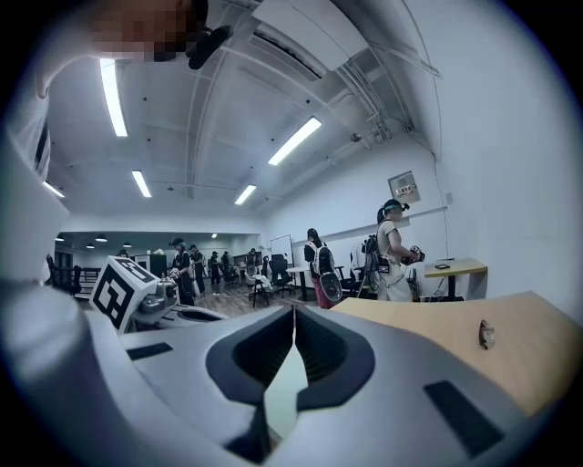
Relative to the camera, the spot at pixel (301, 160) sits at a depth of 3.22 m.
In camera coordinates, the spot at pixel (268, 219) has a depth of 5.54 m.
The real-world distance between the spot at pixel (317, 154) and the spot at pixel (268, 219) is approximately 3.26 m.
